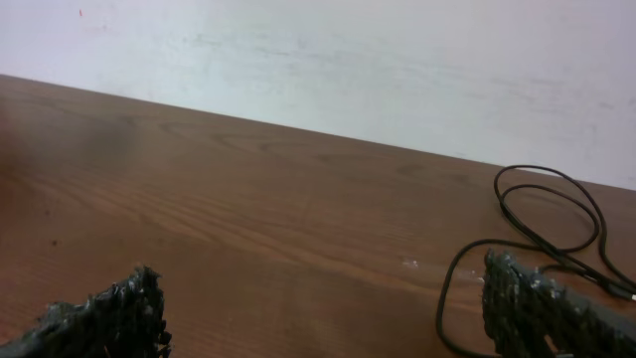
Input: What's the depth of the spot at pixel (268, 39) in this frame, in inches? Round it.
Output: Estimated at 23 inches.
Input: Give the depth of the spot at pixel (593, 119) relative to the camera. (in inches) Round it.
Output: That's 20 inches.
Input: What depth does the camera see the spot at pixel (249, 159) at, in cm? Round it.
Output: Roughly 52 centimetres.
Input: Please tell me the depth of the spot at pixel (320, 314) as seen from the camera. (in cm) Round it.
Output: 29 centimetres, roughly.
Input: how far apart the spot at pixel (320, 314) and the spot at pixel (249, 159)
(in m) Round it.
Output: I get 0.30 metres.
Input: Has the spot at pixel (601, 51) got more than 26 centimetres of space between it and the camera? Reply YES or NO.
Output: YES
